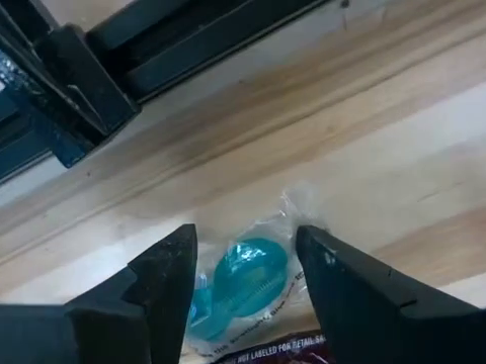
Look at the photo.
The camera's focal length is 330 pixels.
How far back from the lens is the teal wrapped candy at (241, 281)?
98 mm
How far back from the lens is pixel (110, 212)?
101 mm
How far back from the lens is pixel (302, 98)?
85 mm
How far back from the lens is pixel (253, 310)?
102 mm
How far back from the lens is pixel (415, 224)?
93 mm
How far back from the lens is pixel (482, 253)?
94 mm
